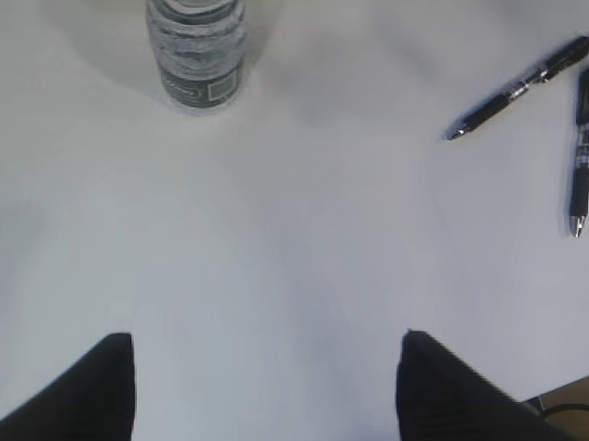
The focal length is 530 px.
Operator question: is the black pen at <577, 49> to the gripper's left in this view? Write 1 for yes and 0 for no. 0
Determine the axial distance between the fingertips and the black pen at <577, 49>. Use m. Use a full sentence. The black pen at <577, 49> lies ahead of the gripper tips, along the gripper axis, by 0.344 m.
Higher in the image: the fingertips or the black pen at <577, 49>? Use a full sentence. In the image, the black pen at <577, 49> appears higher than the fingertips.
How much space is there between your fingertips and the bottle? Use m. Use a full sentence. The straight-line distance between the gripper tips and the bottle is 0.208 m.
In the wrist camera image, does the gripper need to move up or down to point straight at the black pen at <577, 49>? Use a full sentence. Judging by the wrist camera, the tool tip reaches alignment with the black pen at <577, 49> by moving up.
